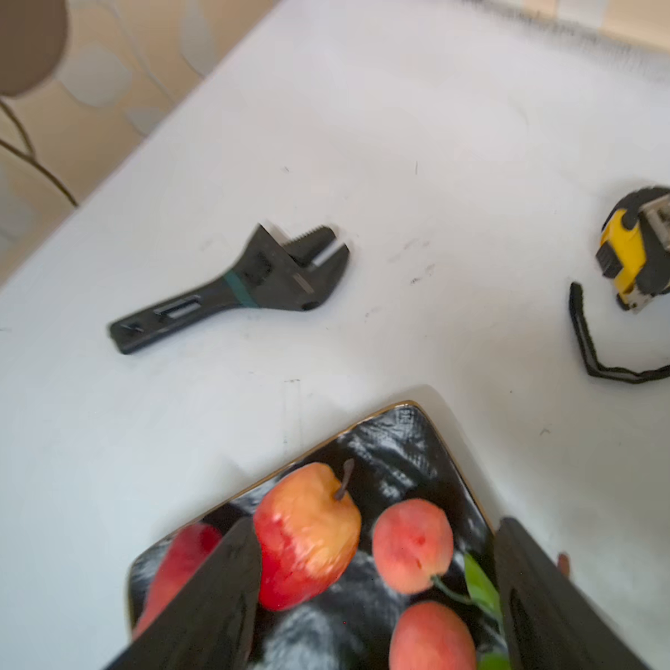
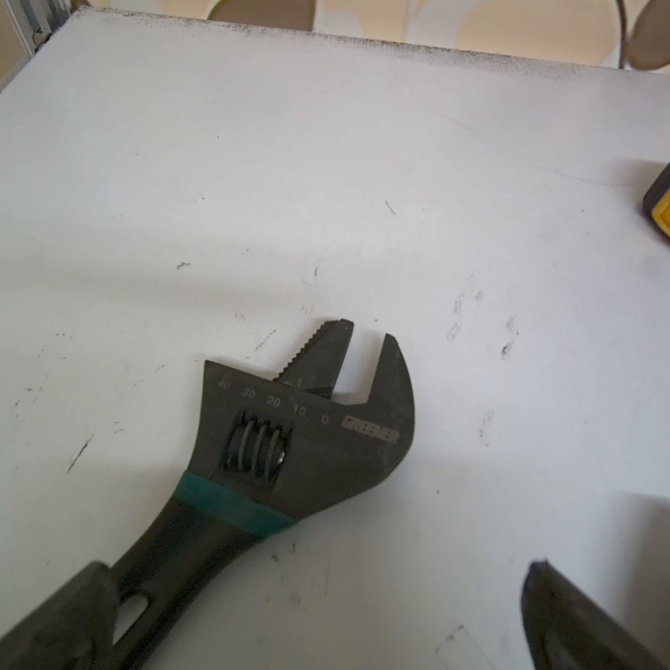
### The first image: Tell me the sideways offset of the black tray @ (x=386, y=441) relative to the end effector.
right: 0.8 centimeters

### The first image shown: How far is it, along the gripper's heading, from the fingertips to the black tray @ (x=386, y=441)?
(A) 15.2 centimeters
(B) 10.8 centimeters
(B) 10.8 centimeters

